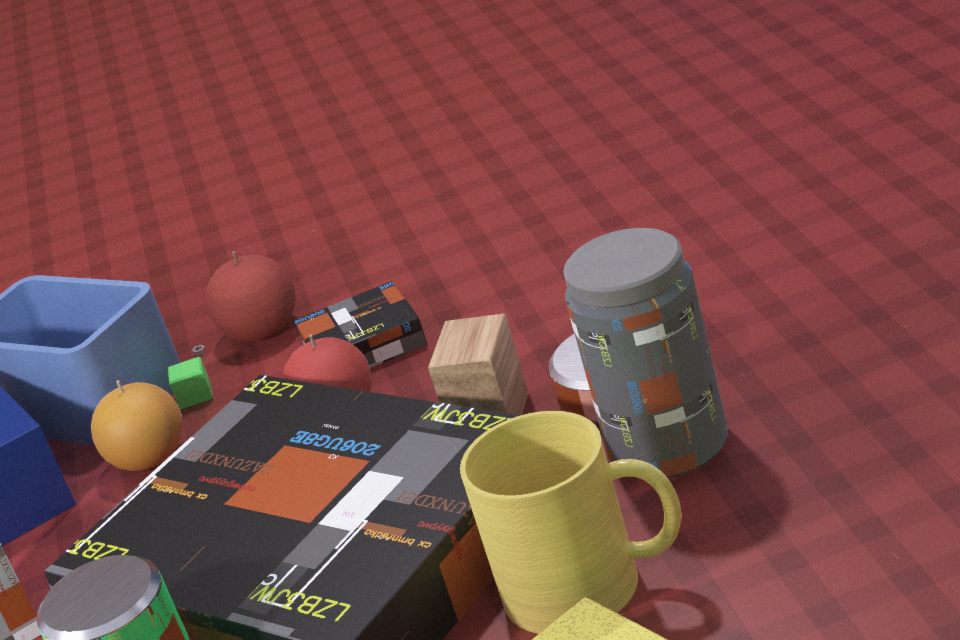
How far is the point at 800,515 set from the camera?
1.080 meters

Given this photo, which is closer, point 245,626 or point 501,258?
point 245,626

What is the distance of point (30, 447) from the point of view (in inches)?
50.08

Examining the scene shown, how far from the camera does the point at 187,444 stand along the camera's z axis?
4.024ft

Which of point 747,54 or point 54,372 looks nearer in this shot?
point 54,372

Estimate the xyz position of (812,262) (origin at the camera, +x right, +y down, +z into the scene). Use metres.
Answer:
(0.251, -0.043, 1.332)

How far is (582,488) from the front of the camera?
1.001 metres

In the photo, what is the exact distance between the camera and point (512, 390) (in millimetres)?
1237

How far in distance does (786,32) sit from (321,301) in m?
0.554

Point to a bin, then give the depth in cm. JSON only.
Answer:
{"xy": [89, 366], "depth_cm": 133.6}

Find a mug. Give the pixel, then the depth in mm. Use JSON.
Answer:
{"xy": [559, 522], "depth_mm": 1003}

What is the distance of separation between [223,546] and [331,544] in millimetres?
76

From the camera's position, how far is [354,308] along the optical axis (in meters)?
1.401

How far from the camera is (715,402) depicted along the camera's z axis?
1138 mm

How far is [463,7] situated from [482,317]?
2.754 ft

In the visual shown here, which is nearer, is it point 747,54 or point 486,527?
point 486,527

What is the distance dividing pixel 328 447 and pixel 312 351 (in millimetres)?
128

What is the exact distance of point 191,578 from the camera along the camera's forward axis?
1.088m

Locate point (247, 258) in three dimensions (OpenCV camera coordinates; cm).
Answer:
(-18.9, -5.0, 143.5)
